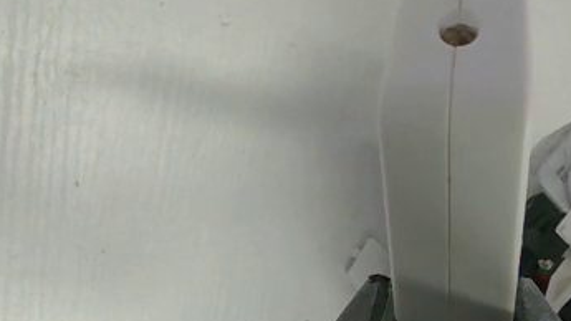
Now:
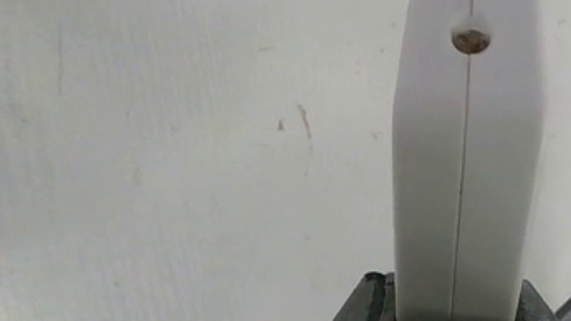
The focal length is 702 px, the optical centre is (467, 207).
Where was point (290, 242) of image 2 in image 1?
hidden
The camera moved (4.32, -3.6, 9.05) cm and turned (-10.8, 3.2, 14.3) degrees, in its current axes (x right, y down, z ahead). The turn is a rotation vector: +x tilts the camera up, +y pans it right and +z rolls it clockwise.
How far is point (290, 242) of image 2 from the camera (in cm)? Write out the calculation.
Same point in image 1: hidden, so can't triangulate
Depth ≈ 35.6 cm
